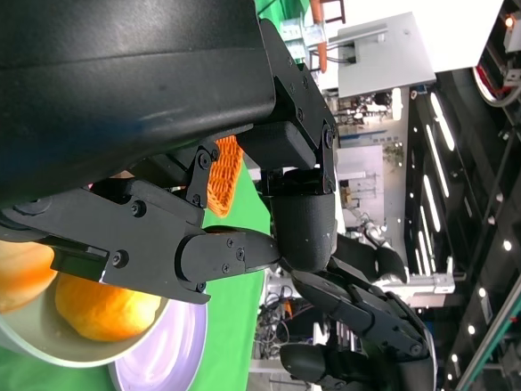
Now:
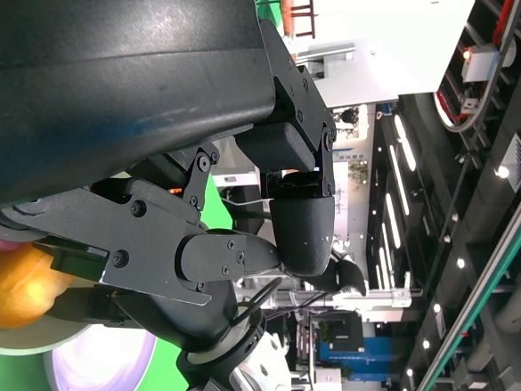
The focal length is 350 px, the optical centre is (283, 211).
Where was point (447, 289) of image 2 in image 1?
[493, 272]
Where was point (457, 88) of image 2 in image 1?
[499, 60]
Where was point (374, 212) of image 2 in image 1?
[411, 195]
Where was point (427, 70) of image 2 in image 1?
[466, 44]
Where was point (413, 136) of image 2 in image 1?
[451, 114]
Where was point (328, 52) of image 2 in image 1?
[359, 35]
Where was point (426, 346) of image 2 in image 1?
[471, 332]
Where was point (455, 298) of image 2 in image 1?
[502, 282]
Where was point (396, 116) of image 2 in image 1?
[432, 94]
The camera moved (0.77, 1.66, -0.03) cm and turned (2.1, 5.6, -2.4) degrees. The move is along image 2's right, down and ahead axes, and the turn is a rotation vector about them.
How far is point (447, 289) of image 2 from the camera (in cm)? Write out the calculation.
Match in image 1: (493, 272)
Lens distortion: small
Without the rotation = (493, 272) rotated by (-2.1, -5.6, 2.4) degrees = (447, 290)
Shift in y = 290 - 289 = 1 px, too small to triangulate
Estimated depth ≈ 563.5 cm
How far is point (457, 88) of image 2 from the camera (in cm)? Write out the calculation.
Match in image 1: (499, 60)
Lens distortion: small
Without the rotation = (499, 60) rotated by (-2.1, -5.6, 2.4) degrees = (457, 90)
Shift in y = 90 - 88 = 2 px, too small to triangulate
Estimated depth ≈ 490.7 cm
